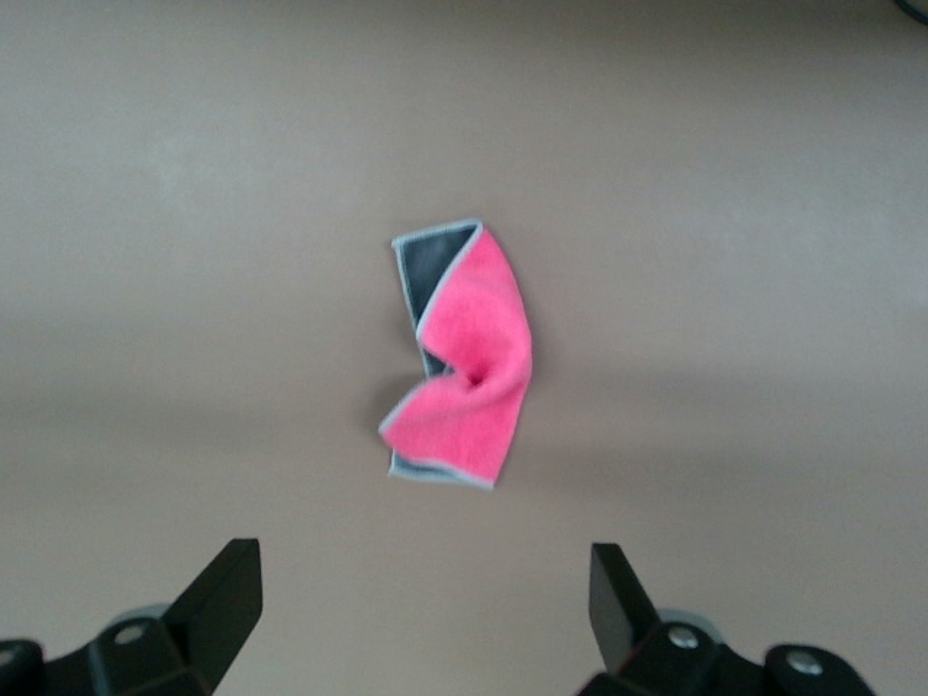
**Question:** Is the gap between the fingertips and the towel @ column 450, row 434 smaller than 79 cm?
[A] No [B] Yes
**Answer:** [B]

